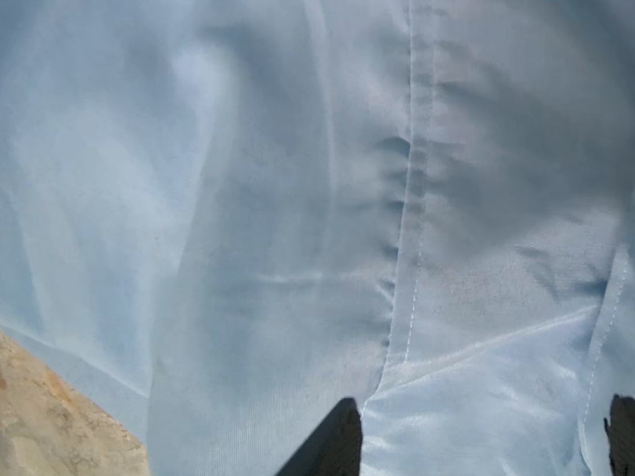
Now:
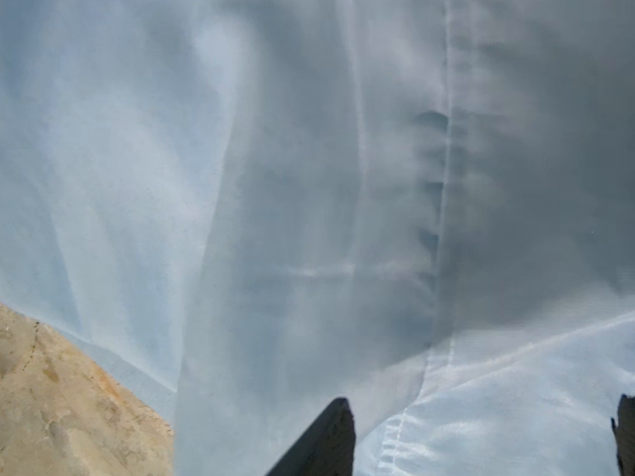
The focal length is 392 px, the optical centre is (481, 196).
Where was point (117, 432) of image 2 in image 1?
[68, 439]
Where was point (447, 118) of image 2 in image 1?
[409, 145]
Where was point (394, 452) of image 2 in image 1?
hidden
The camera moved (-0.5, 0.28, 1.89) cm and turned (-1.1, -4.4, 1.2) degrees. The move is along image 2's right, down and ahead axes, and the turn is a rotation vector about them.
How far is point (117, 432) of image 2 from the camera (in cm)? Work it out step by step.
Match in image 1: (68, 439)
Lens distortion: small, but non-square pixels can throw off triangulation
Estimated depth ≈ 24.8 cm
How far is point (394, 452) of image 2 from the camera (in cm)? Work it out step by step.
Match in image 1: hidden, so can't triangulate
Estimated depth ≈ 16.2 cm
